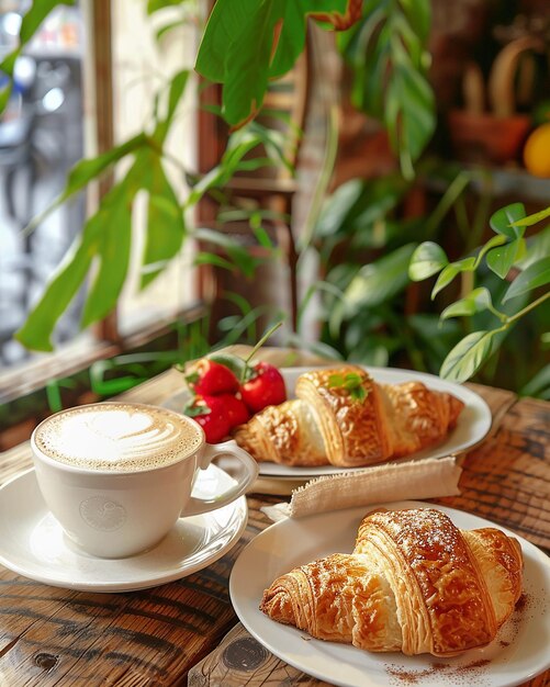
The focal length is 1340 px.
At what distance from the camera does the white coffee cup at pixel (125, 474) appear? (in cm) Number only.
77.0
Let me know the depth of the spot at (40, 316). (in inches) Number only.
50.6
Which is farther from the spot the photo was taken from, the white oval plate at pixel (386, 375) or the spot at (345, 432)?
white oval plate at pixel (386, 375)
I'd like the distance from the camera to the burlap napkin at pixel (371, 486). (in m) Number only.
0.877
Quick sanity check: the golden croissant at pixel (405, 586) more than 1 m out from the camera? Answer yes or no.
no
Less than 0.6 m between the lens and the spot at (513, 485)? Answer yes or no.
no
